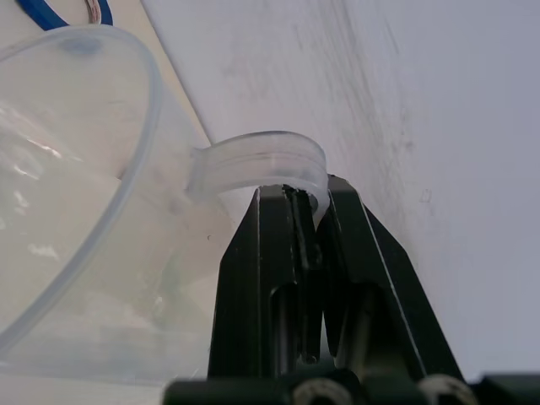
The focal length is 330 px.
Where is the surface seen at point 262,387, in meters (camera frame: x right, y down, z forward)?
(-0.001, 0.029, 0.051)

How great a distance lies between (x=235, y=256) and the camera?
0.06 meters

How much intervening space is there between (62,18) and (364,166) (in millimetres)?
455

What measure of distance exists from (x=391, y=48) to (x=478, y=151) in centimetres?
20.9

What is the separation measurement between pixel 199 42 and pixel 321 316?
21.50 inches

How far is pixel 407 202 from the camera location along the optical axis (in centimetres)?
57.5

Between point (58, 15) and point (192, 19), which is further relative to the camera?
point (192, 19)

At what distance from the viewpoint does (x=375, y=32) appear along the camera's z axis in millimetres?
449

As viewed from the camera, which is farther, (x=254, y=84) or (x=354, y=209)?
(x=254, y=84)

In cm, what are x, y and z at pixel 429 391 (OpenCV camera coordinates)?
(2.7, 3.2, 5.5)

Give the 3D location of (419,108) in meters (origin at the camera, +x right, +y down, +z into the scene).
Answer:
(0.223, -0.136, 0.486)

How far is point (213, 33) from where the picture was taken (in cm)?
51.1

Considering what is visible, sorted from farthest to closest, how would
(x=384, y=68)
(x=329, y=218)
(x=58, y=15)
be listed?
(x=384, y=68) > (x=58, y=15) > (x=329, y=218)

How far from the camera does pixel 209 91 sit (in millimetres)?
555

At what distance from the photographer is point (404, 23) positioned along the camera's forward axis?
432 millimetres

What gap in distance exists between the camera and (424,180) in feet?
1.77

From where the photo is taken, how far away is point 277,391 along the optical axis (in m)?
0.05

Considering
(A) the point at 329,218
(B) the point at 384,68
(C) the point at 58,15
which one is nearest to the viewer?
(A) the point at 329,218

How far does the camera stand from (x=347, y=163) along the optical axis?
570mm

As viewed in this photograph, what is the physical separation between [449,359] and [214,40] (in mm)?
547

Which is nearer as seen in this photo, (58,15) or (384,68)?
(58,15)

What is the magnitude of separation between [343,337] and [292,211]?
2.7cm

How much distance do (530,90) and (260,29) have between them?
1.257 ft
